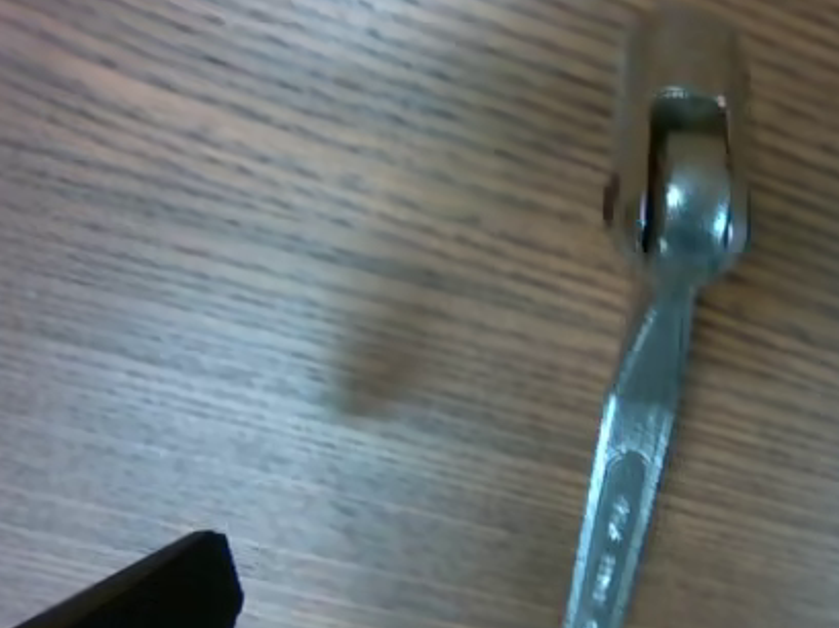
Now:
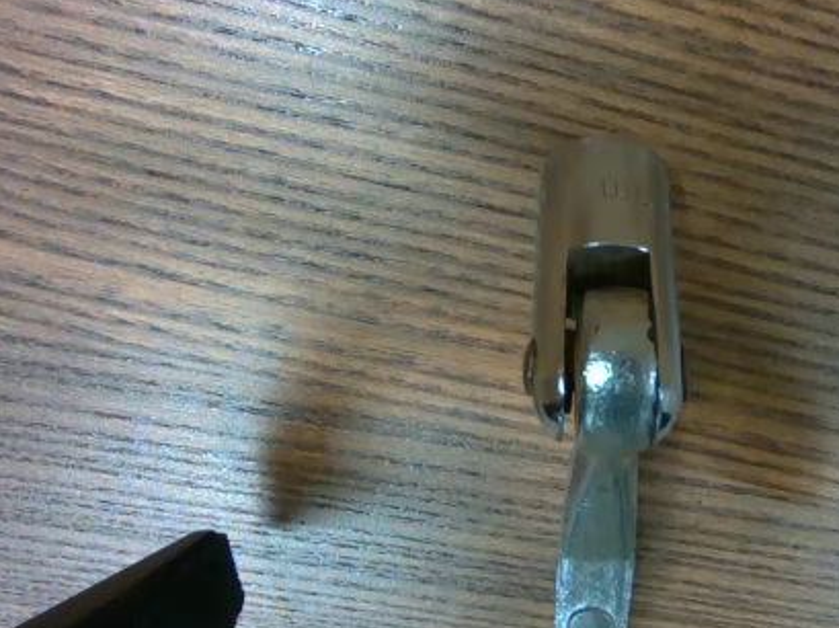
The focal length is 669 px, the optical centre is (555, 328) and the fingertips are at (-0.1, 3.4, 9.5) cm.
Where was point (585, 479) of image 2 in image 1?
[646, 316]
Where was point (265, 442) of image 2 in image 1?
[335, 291]
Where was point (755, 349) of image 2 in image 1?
[799, 240]
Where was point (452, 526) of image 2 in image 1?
[497, 387]
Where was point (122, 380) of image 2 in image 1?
[204, 217]
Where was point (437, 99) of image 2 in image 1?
out of view
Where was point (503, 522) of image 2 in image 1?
[546, 387]
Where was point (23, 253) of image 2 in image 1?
[128, 85]
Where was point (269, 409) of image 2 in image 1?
[340, 257]
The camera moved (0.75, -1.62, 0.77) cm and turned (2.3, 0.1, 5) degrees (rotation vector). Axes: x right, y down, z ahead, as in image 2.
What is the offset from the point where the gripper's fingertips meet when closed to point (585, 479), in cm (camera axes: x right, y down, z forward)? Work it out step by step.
Match in image 1: (646, 316)
Lens distortion: small
Without the rotation = (646, 316) rotated by (-2.3, -0.1, -5) degrees = (645, 335)
Shift in y = 335 − 479 = -144 px
Pixels from centre = 335 − 328 = 7 px
Depth = (focal length × move down − pixels from centre × move ahead) / shift = (669 × (-1.62) − 7 × 0.77) / (-144) = (-1083.78 − 5.39) / (-144) = -1089.17 / (-144) = 7.6 cm
Right of the camera = (x − centre x) × depth / focal length = (585 − 555) × 7.6 / 669 = 0.3 cm
Down from the camera = (y − centre y) × depth / focal length = (479 − 328) × 7.6 / 669 = 1.7 cm
Offset = (right, down, depth) − fingertips = (0.3, 1.7, 7.6) − (-0.1, 3.4, 9.5) = (0.4, -1.7, -1.9) cm
Between the fingers? no
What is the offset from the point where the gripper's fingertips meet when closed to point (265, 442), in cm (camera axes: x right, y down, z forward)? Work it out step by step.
Match in image 1: (335, 291)
Lens distortion: small
Without the rotation = (335, 291) rotated by (-2.3, -0.1, -5) degrees = (333, 337)
Shift in y = 337 − 442 = -105 px
Pixels from centre = 337 − 328 = 9 px
Depth = (focal length × move down − pixels from centre × move ahead) / shift = (669 × (-1.62) − 9 × 0.77) / (-105) = (-1083.78 − 6.93) / (-105) = -1090.71 / (-105) = 10.4 cm
Right of the camera = (x − centre x) × depth / focal length = (265 − 555) × 10.4 / 669 = -4.5 cm
Down from the camera = (y − centre y) × depth / focal length = (442 − 328) × 10.4 / 669 = 1.8 cm
Offset = (right, down, depth) − fingertips = (-4.5, 1.8, 10.4) − (-0.1, 3.4, 9.5) = (-4.4, -1.6, 0.9) cm
Between the fingers? maybe
